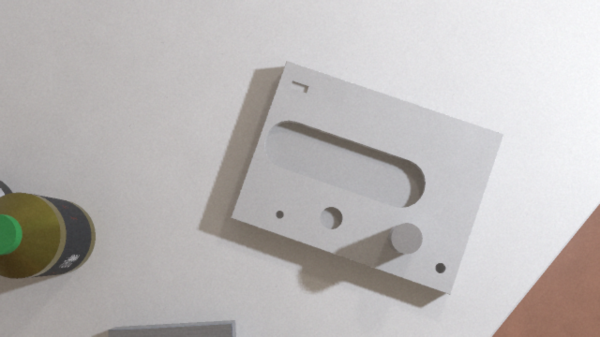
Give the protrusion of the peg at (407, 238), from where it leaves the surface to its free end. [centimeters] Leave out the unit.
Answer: 4.2
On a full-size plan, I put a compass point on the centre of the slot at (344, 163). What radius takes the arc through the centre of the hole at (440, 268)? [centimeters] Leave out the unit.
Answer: 12.2
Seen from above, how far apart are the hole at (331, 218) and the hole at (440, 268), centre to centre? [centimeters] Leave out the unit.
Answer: 10.3
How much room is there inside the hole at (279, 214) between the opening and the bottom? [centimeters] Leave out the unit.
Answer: 0.6
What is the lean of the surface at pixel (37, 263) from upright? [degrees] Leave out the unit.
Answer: 34
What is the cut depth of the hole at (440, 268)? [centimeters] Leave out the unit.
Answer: 1.1
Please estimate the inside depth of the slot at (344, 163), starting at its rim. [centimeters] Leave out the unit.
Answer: 1.2
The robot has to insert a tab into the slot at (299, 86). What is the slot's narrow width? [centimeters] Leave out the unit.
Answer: 0.7
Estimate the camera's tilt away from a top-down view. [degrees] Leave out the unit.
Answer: 5
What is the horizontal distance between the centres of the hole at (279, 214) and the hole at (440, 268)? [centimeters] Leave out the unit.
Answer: 14.6
